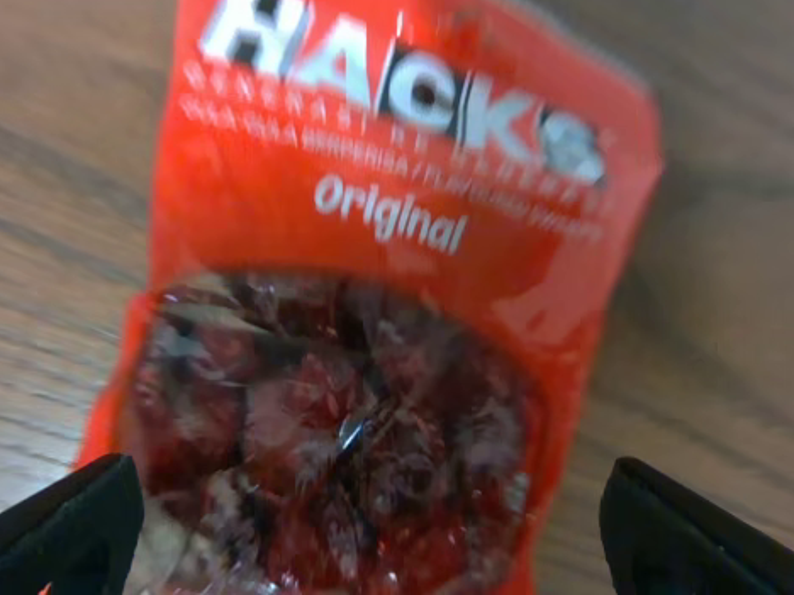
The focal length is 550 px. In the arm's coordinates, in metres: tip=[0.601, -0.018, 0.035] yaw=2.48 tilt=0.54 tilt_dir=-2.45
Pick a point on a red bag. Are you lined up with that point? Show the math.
Red bag: pixel (406, 173)
Spot straight below the gripper: (356, 472)
Gap right in the image ≈ 0.010 m
Gap up in the image ≈ 0.059 m
Image right, in the arm's axes = (cos(yaw), sin(yaw)) = (cos(2.48), sin(2.48)) = (-0.789, 0.614)
Image up, in the arm's axes = (-sin(yaw), cos(yaw)) = (-0.614, -0.789)
Move = gap right × image right + gap up × image up = 0.010 × (-0.789, 0.614) + 0.059 × (-0.614, -0.789) = (-0.044, -0.040) m
New position = tip + move = (0.601, -0.018) + (-0.044, -0.040) = (0.557, -0.058) m
Length of the move = √((-0.044)² + (-0.040)²) = 0.059 m
Lined up (within 0.02 m)? 0.059 ≥ 0.02, so no
